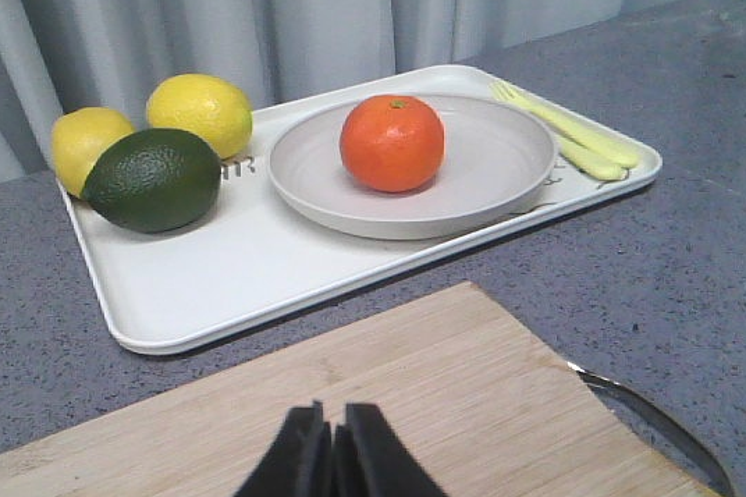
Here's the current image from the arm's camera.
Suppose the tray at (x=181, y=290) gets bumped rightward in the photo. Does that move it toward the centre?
Yes.

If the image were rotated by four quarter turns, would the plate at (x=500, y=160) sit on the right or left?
Right.

